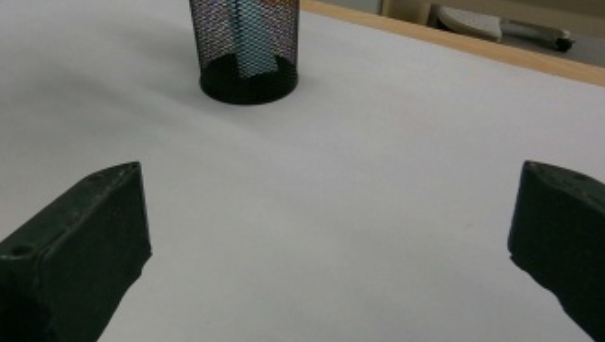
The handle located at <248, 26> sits 27 centimeters from the camera.
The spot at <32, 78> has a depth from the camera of 33 centimeters.
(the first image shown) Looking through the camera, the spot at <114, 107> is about 30 centimeters away.
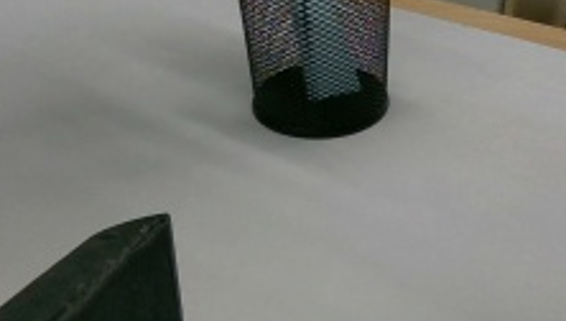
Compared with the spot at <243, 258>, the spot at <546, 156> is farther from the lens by 4 centimeters.
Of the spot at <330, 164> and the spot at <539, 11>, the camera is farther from the spot at <539, 11>.
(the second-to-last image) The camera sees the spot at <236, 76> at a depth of 29 centimeters.
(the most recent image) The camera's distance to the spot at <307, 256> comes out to 24 centimeters.
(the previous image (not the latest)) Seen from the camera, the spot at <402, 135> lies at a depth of 28 centimeters.
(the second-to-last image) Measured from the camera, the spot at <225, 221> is 22 centimeters away.
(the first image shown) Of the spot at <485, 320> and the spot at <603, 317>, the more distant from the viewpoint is the spot at <485, 320>.
